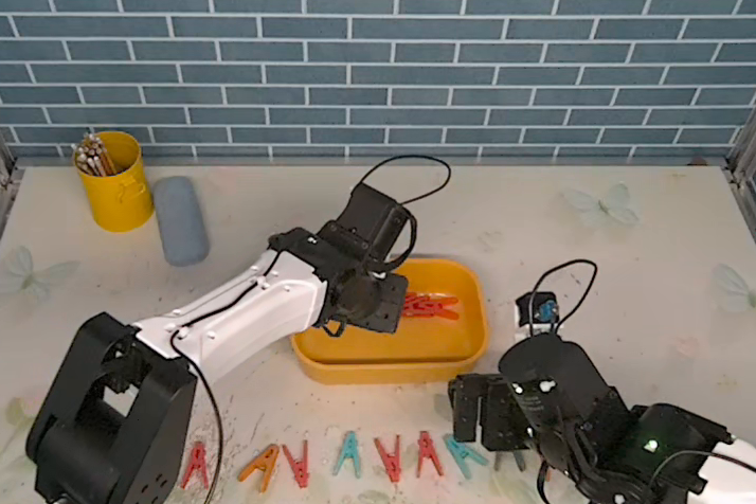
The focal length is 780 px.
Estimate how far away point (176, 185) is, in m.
1.190
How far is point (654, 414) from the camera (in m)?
0.594
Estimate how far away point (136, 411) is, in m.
0.510
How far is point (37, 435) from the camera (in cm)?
54.1
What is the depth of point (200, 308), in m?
0.582
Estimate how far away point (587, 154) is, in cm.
126.3
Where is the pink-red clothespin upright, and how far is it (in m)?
(426, 449), 0.917 m
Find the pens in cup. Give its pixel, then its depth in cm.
(91, 158), 99.7 cm
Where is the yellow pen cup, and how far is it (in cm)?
(121, 200), 108.1 cm
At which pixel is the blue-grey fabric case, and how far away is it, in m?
(179, 218), 1.129 m
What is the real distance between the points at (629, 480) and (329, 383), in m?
0.482
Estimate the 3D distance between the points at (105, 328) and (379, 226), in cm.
30.0
